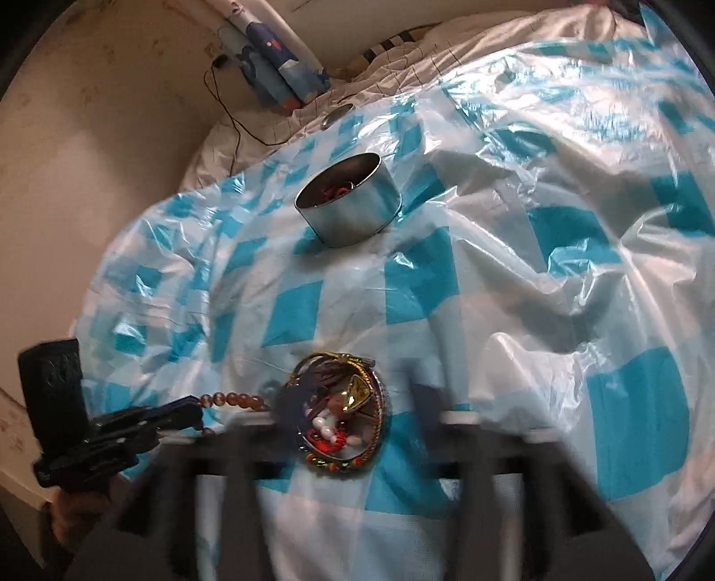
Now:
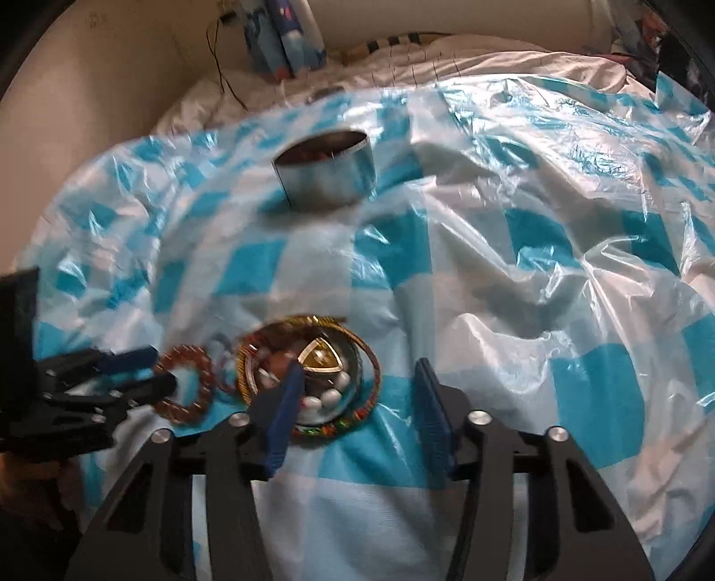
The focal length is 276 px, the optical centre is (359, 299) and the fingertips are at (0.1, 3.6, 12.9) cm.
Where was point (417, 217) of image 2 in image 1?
[441, 237]
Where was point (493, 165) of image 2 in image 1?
[509, 161]
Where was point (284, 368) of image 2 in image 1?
[328, 408]
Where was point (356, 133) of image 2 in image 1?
[371, 155]
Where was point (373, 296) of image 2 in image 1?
[409, 328]
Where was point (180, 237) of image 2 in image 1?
[225, 289]
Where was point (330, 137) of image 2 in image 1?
[347, 164]
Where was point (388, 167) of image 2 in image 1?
[409, 184]
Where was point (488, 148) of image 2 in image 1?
[501, 142]
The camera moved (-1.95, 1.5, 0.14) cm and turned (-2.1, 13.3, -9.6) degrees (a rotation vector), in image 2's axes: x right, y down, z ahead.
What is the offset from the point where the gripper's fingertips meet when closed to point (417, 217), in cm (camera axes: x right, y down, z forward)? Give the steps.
Match in image 1: (441, 237)
Lens distortion: small
With the camera's turn undone = (441, 237) rotated by (2.1, -13.3, 9.6) degrees = (385, 238)
Shift in x = 385 - 417 = -32 px
Pixels from centre = 385 - 359 = 26 px
Depth = (focal length × move right - pixels from centre × move ahead) / shift = (276 × (-1.95) - 26 × 0.14) / (-32) = (-538.2 - 3.64) / (-32) = -541.84 / (-32) = 16.9 cm
Right of the camera ≈ 3.7 cm
Down from the camera ≈ -5.3 cm
From the fingertips = (right, down, depth) - fingertips = (3.7, -5.3, 16.9) - (0.1, 3.6, 12.9) = (3.6, -8.9, 4.0) cm
Between the fingers? no
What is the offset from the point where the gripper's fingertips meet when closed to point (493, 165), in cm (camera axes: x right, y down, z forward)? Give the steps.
Match in image 1: (509, 161)
Lens distortion: too large to triangulate
Estimated depth ≈ 18.7 cm
Right of the camera ≈ 11.1 cm
Down from the camera ≈ -11.0 cm
From the fingertips = (right, down, depth) - fingertips = (11.1, -11.0, 18.7) - (0.1, 3.6, 12.9) = (11.0, -14.6, 5.8) cm
Between the fingers? no
